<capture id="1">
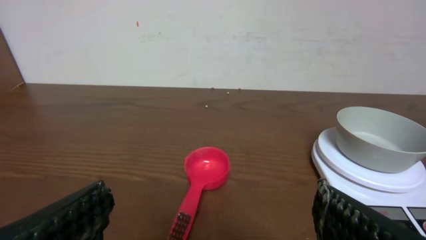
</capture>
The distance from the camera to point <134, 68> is 0.592 m.
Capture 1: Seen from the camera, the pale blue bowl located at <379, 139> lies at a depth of 0.350 m.
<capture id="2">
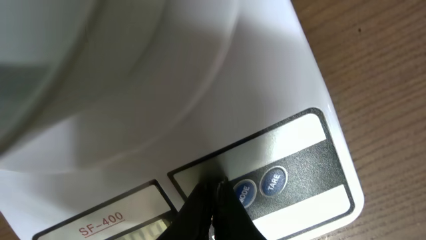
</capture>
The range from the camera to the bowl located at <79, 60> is 0.077 m.
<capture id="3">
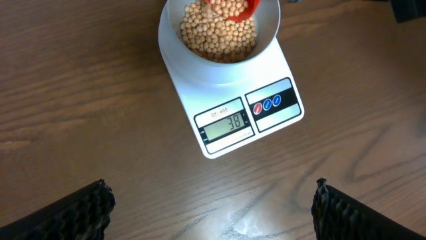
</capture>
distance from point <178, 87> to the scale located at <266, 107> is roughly 0.119 m
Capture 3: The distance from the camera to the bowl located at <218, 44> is 0.253 m.
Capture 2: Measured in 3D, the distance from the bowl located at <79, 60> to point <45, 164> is 0.045 m.
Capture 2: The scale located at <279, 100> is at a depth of 0.084 m.
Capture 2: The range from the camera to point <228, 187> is 0.088 m.
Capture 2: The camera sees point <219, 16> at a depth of 0.076 m.
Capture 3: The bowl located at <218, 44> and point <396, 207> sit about 0.353 m from each other.
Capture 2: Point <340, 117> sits 0.106 m from the camera.
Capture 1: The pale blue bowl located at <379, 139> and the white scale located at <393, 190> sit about 0.102 m from each other.
